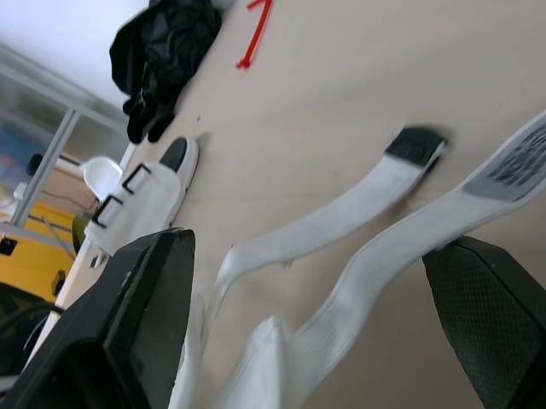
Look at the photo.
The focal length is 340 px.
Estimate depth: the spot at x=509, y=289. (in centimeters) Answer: 6.3 centimeters
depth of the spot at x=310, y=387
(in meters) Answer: 0.084 meters
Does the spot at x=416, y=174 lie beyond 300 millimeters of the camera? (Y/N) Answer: N
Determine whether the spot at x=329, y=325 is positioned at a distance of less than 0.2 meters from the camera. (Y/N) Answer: Y
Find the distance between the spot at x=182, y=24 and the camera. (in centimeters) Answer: 52.2 centimeters
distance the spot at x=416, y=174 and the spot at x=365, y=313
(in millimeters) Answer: 71 millimeters
